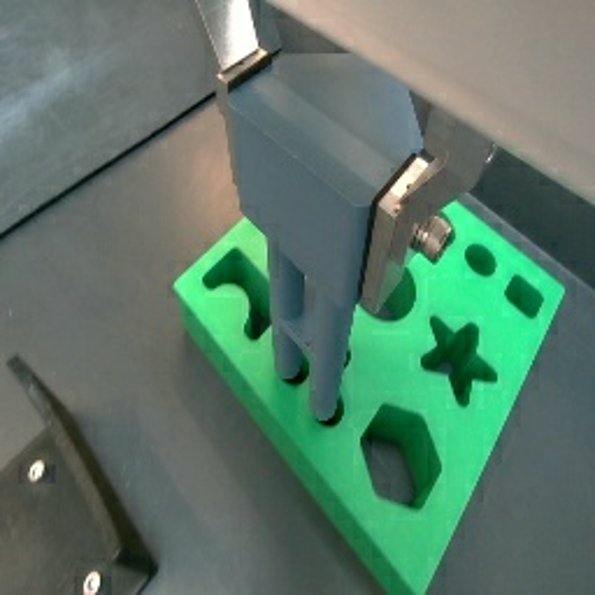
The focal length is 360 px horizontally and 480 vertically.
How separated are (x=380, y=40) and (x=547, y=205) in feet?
1.196

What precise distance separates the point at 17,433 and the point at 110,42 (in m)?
0.310

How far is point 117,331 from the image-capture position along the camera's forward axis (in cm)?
31.1

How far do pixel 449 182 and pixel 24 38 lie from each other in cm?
43.1

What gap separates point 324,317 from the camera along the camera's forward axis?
0.522 feet

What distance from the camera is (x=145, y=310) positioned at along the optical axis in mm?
322

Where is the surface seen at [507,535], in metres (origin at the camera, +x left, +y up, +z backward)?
(-0.156, -0.129, -0.258)

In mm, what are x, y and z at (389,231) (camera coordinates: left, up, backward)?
(-29, 15, -106)

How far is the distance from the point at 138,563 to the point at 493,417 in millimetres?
234

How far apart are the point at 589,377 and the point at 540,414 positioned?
0.200 feet

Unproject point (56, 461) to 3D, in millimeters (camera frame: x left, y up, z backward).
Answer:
(168, -89, -258)

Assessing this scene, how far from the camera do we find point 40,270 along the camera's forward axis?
0.333m

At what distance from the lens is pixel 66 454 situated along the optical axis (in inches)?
8.38

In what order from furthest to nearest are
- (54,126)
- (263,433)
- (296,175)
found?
(54,126) > (263,433) > (296,175)

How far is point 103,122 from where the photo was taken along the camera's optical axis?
0.389 metres

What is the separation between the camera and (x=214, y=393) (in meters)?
0.292

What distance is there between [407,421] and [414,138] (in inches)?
6.82

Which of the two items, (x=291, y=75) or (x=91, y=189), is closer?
(x=291, y=75)

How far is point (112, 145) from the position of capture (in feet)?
1.293

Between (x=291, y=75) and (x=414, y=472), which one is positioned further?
(x=414, y=472)

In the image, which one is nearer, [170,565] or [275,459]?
[170,565]

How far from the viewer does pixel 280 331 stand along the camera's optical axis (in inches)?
8.08

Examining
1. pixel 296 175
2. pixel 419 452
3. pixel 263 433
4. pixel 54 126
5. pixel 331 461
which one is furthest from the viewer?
pixel 54 126
